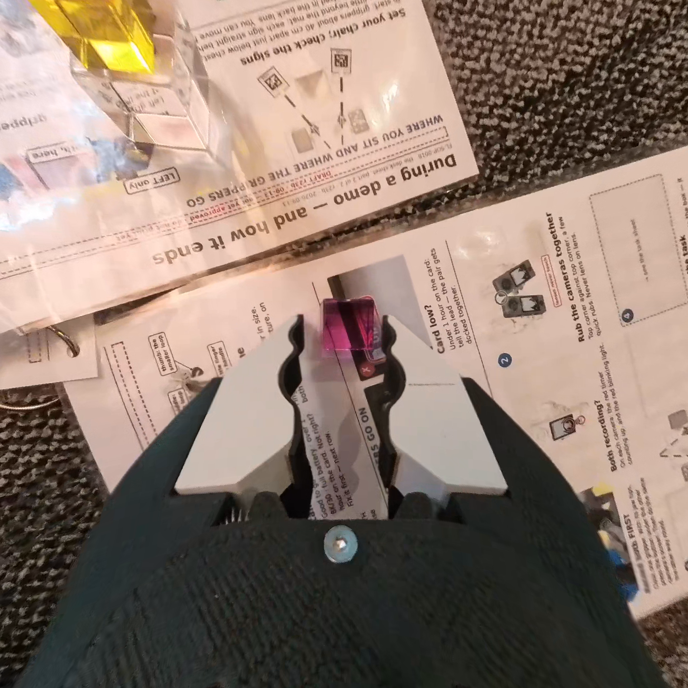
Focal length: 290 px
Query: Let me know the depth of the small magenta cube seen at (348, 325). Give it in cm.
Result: About 15.1 centimetres.
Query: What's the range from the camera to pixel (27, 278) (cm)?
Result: About 14.0 centimetres.
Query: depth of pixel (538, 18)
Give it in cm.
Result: About 17.0 centimetres.
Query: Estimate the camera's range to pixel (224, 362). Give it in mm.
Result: About 155 millimetres.
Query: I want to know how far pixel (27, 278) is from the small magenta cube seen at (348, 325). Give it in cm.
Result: About 15.7 centimetres.
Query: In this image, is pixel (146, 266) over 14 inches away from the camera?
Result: No.
